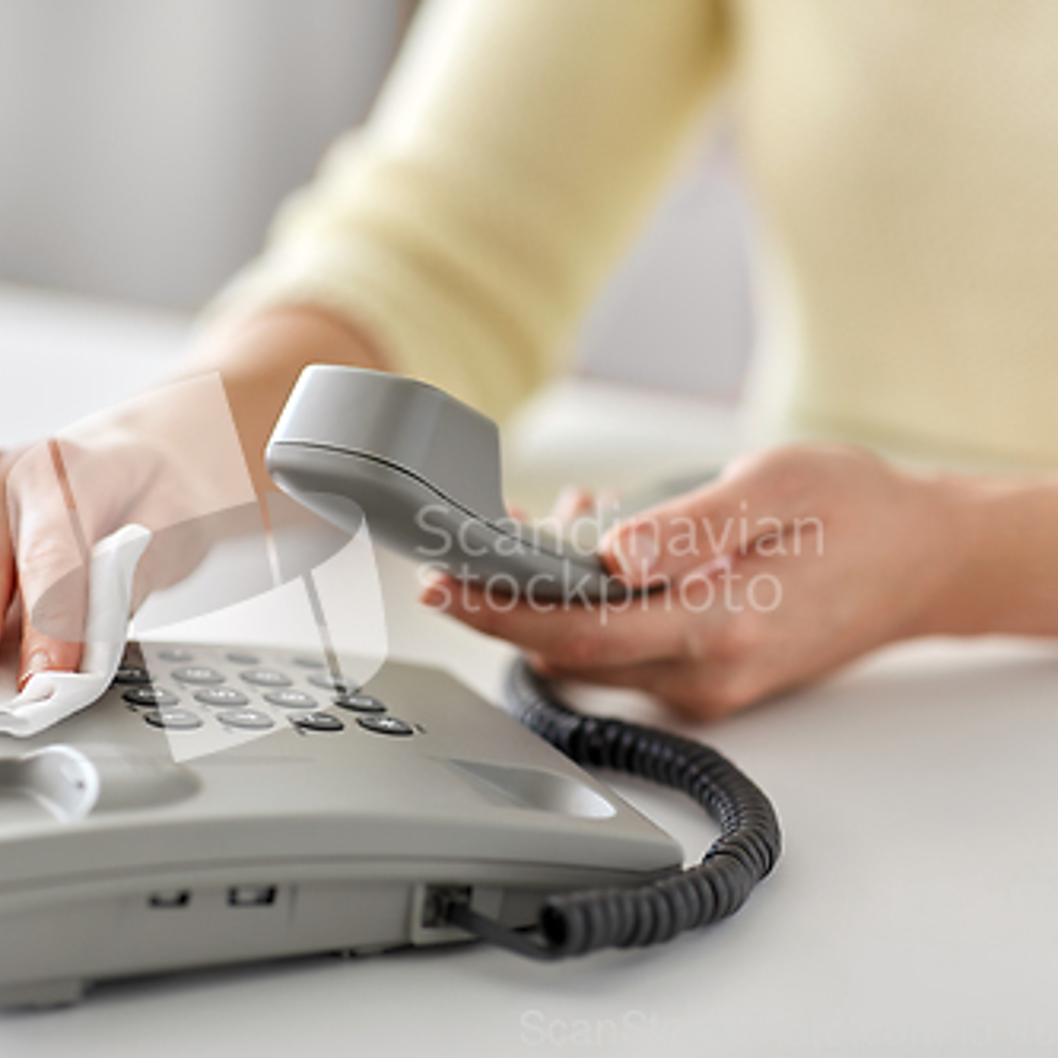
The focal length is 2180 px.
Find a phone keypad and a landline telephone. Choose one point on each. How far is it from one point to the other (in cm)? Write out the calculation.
Phone keypad: at (239, 703), depth ≈ 51.0 cm
Landline telephone: at (281, 799), depth ≈ 45.5 cm
Offset in the image plane ≈ 2.0 cm
Depth offset = 51.0 - 45.5 = 5.5 cm
Total distance = √(offset in the image plane² + depth offset²) = √(2.0² + 5.5²) = 5.9 cm
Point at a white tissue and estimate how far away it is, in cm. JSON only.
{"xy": [1, 691], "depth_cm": 50.9}
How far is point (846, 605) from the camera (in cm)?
62.9
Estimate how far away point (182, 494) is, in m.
0.562
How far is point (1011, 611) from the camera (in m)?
0.666
